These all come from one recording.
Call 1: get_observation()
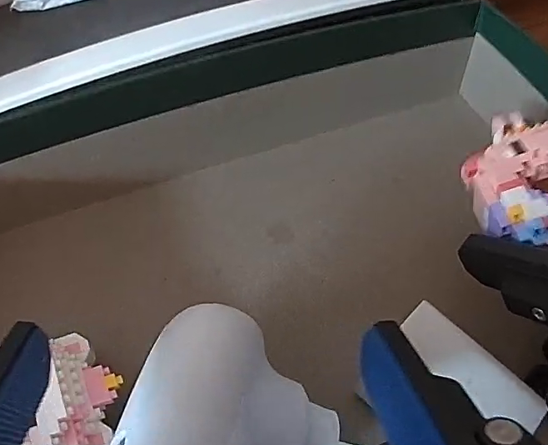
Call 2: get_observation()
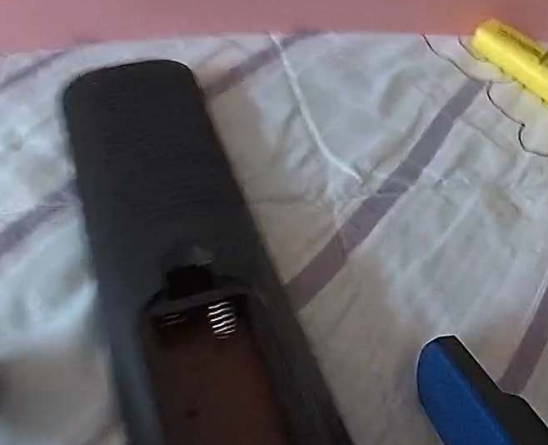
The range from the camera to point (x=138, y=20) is 18.1 cm.
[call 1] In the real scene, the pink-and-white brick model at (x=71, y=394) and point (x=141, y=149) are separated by 9.9 cm, point to point.
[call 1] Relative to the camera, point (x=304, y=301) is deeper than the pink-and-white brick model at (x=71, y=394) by 4.9 cm.
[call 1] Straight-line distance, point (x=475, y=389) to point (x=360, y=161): 12.1 cm.
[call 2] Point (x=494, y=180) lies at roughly 15.9 cm from the camera.
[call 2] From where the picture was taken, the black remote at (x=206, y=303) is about 11.1 cm away.
